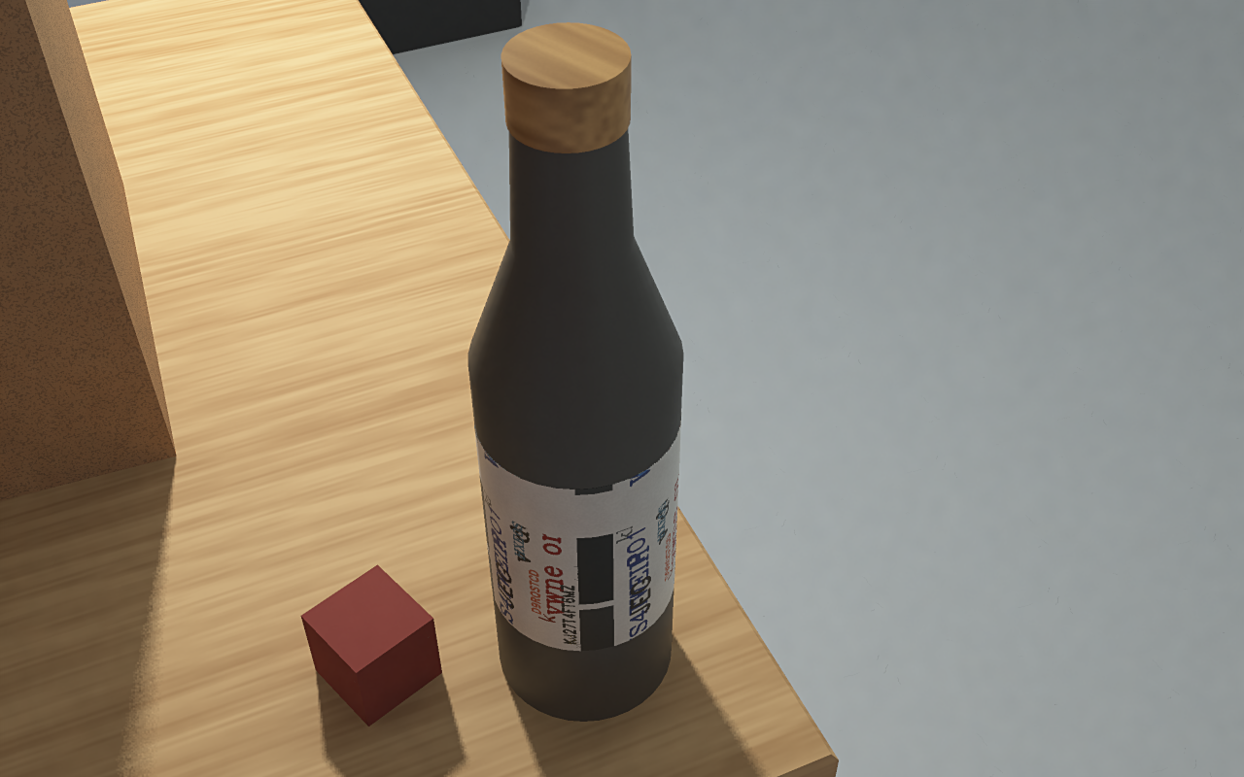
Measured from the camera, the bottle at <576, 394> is 0.350m away.
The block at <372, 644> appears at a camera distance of 0.434m.
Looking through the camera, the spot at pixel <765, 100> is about 1.909m away.
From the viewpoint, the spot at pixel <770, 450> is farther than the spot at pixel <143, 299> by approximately 0.826m.
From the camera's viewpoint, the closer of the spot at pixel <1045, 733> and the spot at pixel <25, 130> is the spot at pixel <25, 130>.
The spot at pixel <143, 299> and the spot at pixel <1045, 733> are 0.884m apart.
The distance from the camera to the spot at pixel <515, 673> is 0.448m.
